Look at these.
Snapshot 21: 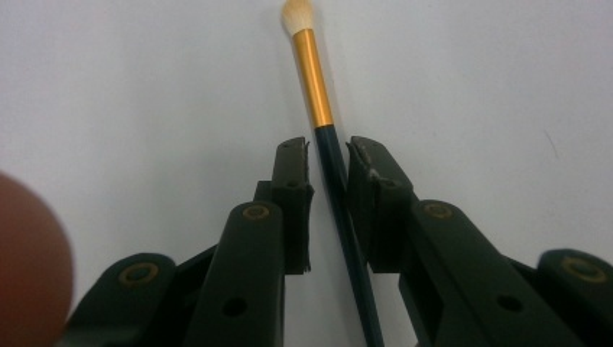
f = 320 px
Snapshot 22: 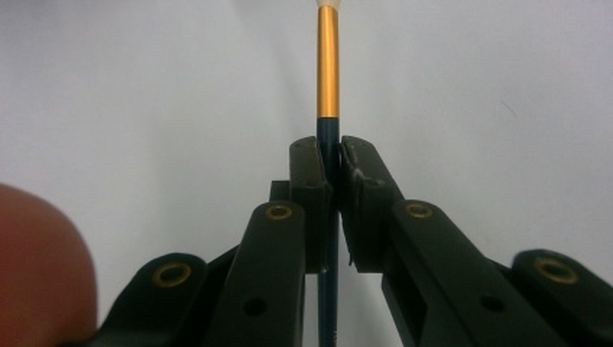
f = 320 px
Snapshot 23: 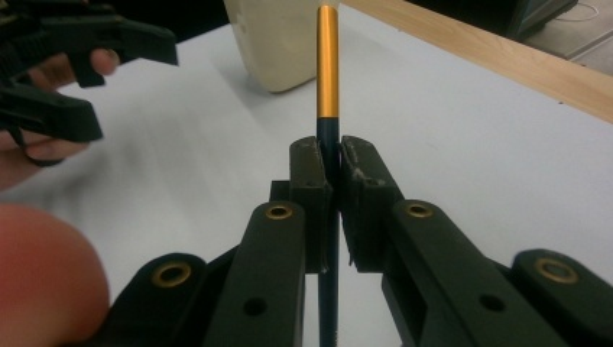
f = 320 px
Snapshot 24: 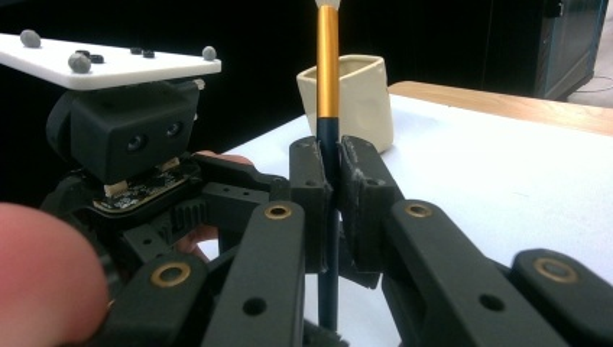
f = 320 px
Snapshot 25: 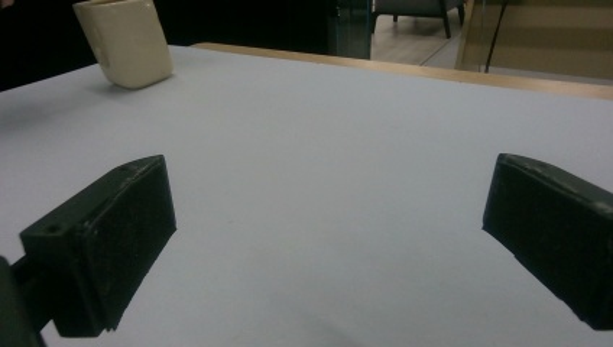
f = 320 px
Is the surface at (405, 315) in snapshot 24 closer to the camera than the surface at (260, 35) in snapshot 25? yes
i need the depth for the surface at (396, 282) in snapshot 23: ~7.5 cm
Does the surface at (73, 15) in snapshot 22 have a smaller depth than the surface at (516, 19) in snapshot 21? no
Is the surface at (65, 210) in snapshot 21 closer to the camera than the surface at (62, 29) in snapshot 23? yes
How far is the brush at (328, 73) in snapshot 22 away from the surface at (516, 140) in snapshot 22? ~10.6 cm
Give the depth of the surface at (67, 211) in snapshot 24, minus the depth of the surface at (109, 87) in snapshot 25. -34.3 cm
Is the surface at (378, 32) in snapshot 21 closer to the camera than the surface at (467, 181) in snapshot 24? yes
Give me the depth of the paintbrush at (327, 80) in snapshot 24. ~11.0 cm
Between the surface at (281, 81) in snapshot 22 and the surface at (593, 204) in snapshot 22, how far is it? ~16.0 cm
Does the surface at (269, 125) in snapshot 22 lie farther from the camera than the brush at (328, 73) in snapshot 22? yes
